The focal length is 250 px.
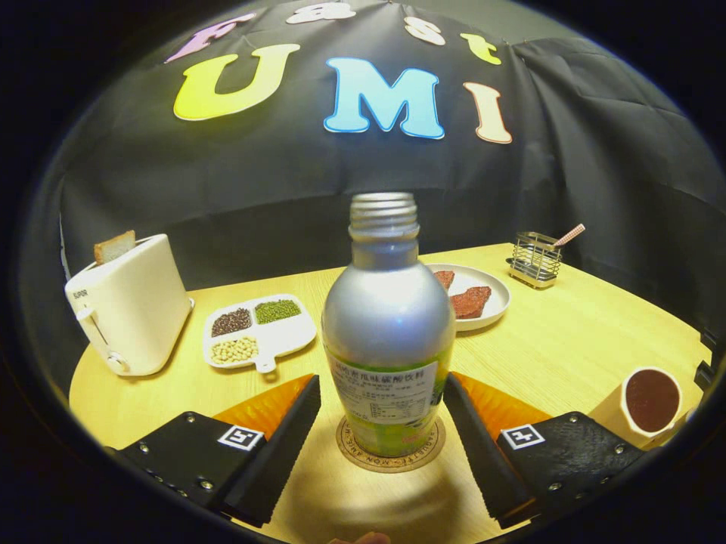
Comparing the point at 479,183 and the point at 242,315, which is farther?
the point at 479,183

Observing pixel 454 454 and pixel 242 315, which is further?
pixel 242 315

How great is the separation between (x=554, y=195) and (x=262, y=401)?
1.075m

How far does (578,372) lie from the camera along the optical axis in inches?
7.22

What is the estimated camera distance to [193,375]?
0.718 feet

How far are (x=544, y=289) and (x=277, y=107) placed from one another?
727 millimetres

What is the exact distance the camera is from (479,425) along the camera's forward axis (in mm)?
76

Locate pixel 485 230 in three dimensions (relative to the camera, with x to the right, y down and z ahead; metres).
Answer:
(0.422, -0.172, 0.774)

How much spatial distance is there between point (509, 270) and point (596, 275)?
1.619 ft

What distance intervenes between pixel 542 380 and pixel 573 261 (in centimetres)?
78.1

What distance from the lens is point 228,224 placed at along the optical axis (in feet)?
1.582

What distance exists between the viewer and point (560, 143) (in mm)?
584

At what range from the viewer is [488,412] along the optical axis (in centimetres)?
8.5

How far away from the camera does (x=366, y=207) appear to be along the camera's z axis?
8.7 cm

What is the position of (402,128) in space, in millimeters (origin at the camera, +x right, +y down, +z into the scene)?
(97, -453, 563)

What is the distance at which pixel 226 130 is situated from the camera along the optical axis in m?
0.400

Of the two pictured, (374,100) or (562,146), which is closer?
(374,100)
